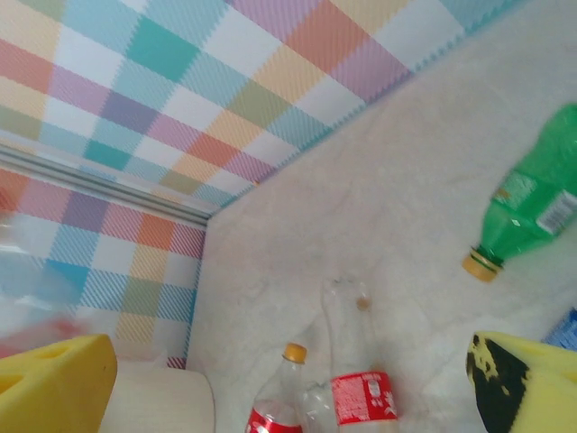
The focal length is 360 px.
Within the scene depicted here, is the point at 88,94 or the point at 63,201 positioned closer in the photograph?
the point at 88,94

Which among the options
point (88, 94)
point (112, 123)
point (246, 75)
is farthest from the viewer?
point (112, 123)

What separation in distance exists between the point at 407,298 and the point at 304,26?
1.247 feet

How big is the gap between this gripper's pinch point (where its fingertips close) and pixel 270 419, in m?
0.417

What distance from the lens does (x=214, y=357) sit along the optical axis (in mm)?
729

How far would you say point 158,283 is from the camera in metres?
0.907

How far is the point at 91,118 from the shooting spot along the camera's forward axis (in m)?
0.677

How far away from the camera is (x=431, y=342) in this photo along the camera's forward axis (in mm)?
369

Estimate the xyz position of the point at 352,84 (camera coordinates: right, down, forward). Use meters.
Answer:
(0.110, -0.215, 0.568)

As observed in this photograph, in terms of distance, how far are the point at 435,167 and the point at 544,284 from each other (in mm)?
179

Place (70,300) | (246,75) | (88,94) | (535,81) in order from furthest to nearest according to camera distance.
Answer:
1. (70,300)
2. (88,94)
3. (246,75)
4. (535,81)

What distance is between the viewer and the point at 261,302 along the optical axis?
649 millimetres

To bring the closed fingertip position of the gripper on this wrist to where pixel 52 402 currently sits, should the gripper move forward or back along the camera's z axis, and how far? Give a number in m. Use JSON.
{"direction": "back", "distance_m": 0.022}

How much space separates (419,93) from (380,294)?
280 mm

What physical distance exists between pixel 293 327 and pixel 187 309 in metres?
0.467

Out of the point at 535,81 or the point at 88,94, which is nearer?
the point at 535,81

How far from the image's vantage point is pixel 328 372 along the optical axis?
0.469 metres

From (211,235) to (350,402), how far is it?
656mm

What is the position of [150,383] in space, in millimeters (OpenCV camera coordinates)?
(-241, 298, 631)

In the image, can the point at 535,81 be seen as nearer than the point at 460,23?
Yes

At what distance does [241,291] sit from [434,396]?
0.441m

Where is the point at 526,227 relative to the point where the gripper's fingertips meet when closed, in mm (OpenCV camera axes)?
(193, -27, 189)

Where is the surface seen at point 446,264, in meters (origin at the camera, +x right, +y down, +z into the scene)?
(0.176, 0.051, 0.381)

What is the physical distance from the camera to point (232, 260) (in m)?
0.797

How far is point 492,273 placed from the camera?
0.307 m

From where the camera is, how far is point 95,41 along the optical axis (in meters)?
0.520

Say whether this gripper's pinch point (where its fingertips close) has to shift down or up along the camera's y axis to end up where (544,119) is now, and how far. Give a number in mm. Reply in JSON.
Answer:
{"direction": "up", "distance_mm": 131}
